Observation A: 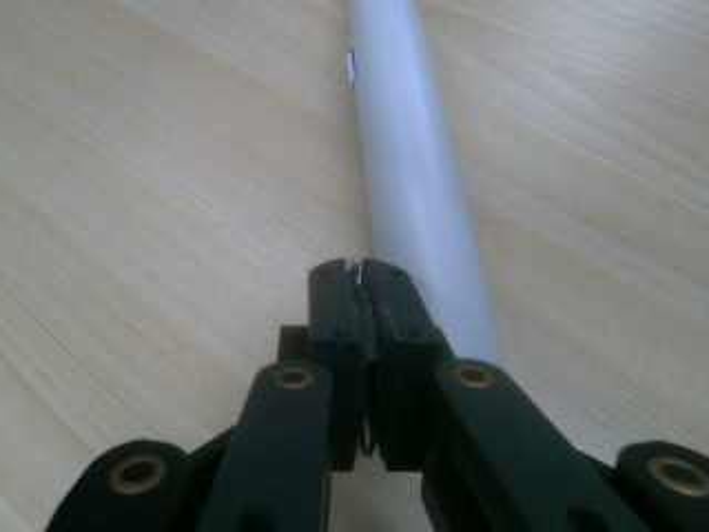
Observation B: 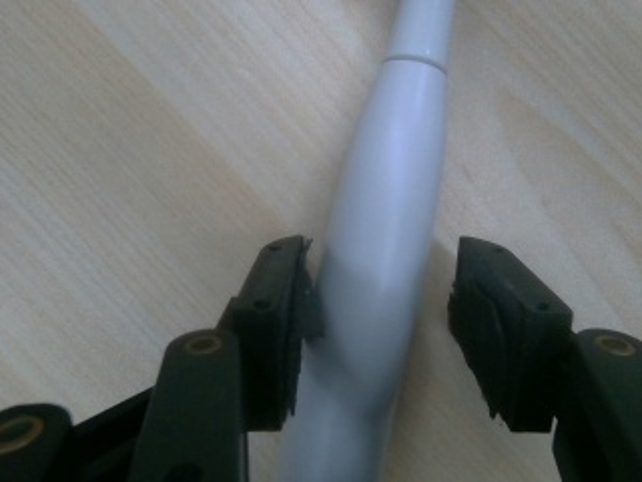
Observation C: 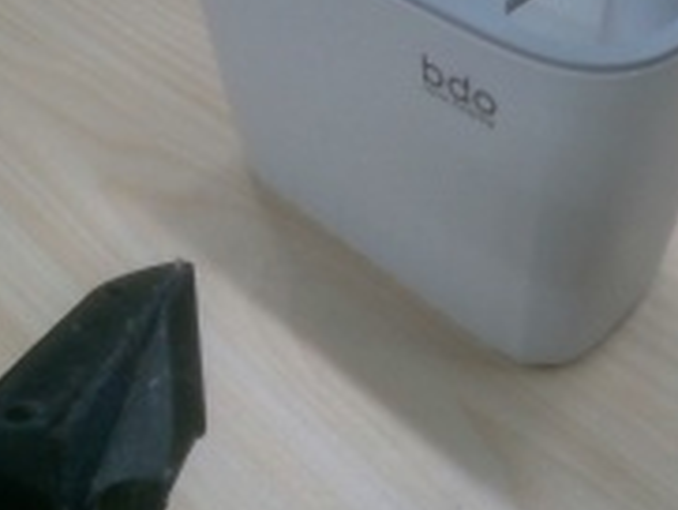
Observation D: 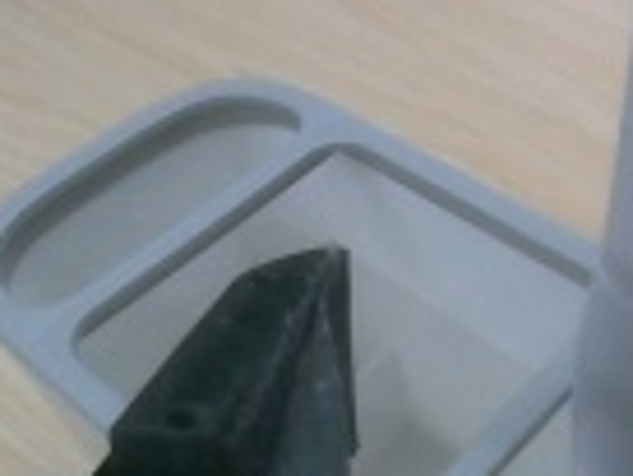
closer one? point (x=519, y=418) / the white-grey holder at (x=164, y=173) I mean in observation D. point (x=519, y=418)
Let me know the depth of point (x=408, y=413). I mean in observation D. 0.278 metres
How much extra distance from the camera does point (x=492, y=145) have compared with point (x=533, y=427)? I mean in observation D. 0.220 metres
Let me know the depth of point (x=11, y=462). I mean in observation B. 0.051 metres
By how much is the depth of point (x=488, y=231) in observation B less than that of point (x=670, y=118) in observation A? 0.042 metres
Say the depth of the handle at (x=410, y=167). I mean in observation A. 0.130 metres
